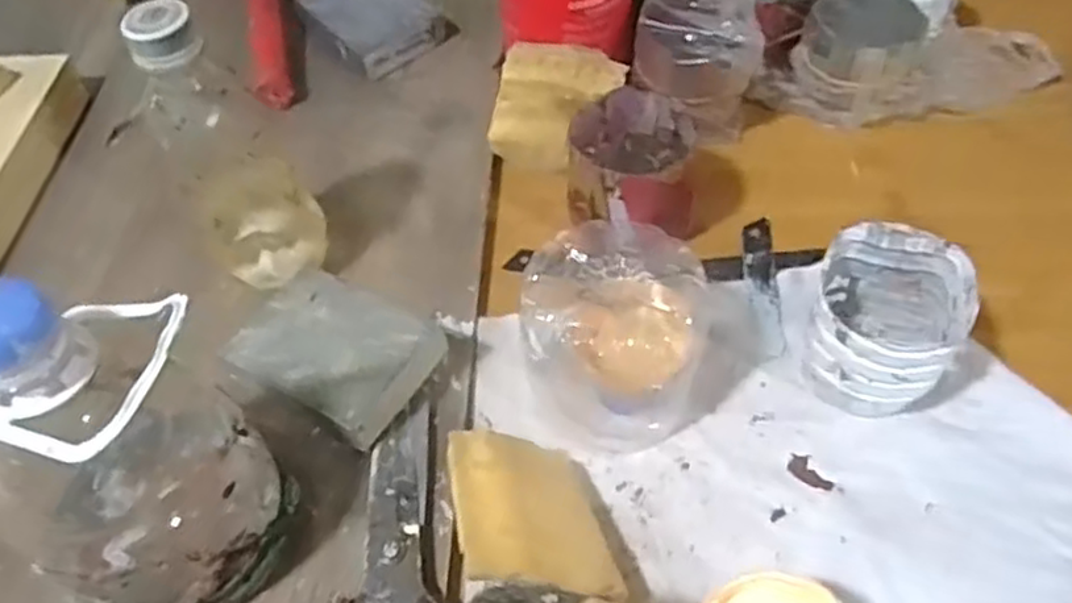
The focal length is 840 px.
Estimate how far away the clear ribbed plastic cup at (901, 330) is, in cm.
40.5
